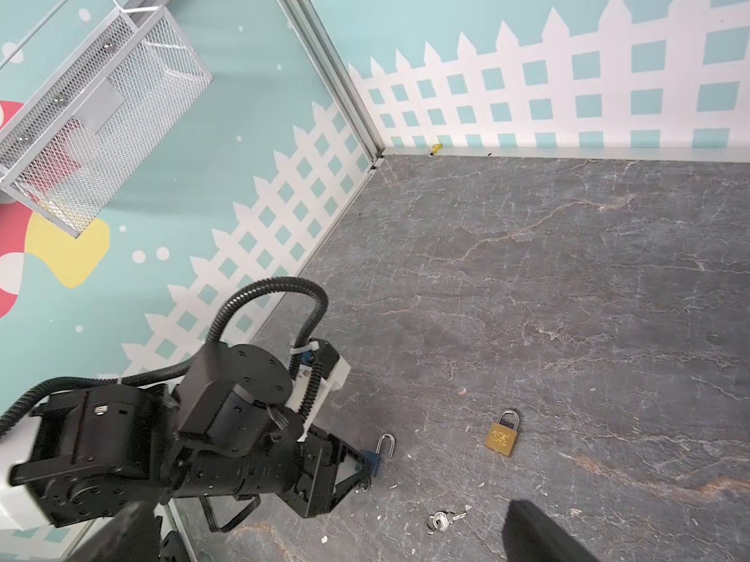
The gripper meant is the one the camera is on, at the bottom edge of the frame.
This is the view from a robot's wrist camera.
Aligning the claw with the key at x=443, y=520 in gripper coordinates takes 11.5 cm to the right and 24.4 cm down.
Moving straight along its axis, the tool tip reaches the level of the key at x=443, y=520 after 18.0 cm.
